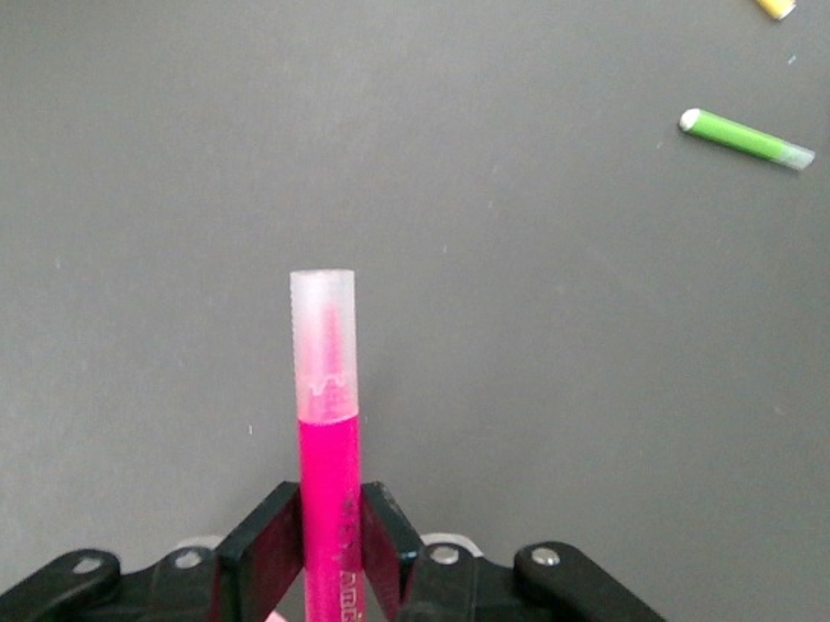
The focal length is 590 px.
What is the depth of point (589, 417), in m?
0.359
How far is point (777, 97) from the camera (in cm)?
52.9
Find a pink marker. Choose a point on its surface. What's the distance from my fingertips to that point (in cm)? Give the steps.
Where the fingertips would meet: at (333, 538), depth ≈ 16.4 cm
Pink marker: at (323, 295), depth ≈ 13.7 cm
Ahead = object depth - fingertip depth = 13.7 - 16.4 = -2.7 cm
Right of the fingertips ≈ 0.0 cm
Down from the fingertips ≈ -6.7 cm
Distance = √(ahead² + right² + down²) = √((-2.7)² + 0.0² + (-6.7)²) = 7.2 cm
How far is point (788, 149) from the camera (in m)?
0.490
